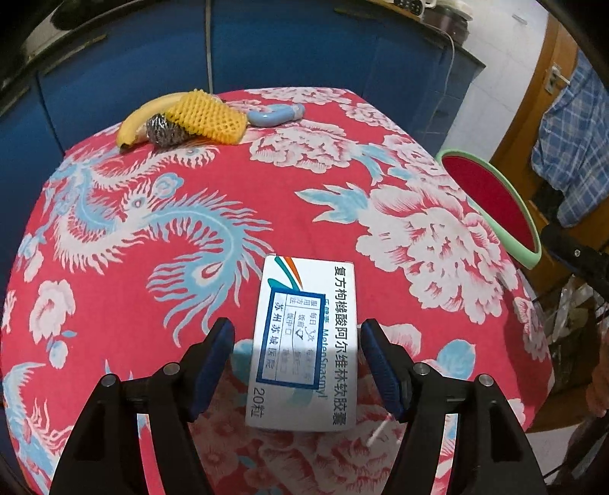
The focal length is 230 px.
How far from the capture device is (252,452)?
89mm

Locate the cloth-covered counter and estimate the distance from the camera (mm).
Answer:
[160, 236], 153 mm

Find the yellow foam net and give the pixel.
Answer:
[208, 116]

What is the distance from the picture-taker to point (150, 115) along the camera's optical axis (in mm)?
231

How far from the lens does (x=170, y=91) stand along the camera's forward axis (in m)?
0.35

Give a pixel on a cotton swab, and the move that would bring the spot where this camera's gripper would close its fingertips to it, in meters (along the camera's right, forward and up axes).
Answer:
(379, 428), offset (0.045, -0.030, -0.058)

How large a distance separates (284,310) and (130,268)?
11.7cm

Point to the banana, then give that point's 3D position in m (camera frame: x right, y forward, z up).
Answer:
(137,118), at (-0.214, 0.213, 0.187)

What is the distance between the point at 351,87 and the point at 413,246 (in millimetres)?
648

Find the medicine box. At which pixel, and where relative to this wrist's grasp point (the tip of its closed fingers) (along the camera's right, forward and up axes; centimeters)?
(305,343), offset (0.3, -2.4, -0.4)

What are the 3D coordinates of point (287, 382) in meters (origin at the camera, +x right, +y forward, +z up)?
(-0.005, 0.097, -0.055)

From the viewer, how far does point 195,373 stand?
0.07 m

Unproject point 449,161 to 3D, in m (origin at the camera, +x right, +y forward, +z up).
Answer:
(0.272, 0.334, 0.180)

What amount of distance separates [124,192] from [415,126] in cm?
110.4

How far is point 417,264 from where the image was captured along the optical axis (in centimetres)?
16.0

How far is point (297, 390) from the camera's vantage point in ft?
0.31

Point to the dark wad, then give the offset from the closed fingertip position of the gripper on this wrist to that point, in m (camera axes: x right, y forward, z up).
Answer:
[164,131], offset (-0.142, 0.059, 0.170)

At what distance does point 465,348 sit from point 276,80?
0.63 meters

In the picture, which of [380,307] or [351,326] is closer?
[351,326]

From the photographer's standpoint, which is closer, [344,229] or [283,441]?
[283,441]

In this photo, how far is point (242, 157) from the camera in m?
0.21

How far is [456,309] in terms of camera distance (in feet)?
0.47

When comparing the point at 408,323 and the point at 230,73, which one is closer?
the point at 408,323
